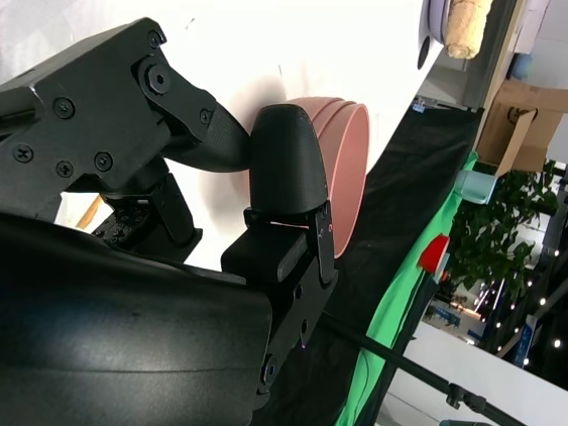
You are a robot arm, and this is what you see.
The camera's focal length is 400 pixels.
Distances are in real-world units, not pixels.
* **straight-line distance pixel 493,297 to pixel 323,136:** 469 cm
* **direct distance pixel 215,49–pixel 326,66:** 19 cm
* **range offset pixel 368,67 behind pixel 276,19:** 21 cm
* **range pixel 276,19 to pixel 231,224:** 17 cm
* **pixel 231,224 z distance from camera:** 36 cm
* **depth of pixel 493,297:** 429 cm
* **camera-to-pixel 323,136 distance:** 28 cm
